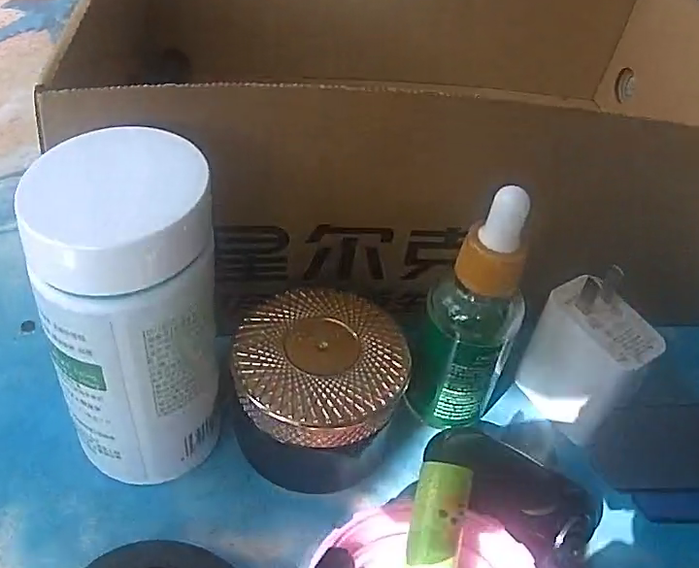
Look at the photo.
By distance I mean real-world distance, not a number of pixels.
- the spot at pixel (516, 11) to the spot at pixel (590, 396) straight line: 28 cm
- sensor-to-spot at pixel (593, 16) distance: 43 cm
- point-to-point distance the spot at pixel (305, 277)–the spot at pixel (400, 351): 5 cm
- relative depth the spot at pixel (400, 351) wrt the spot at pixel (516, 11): -19 cm
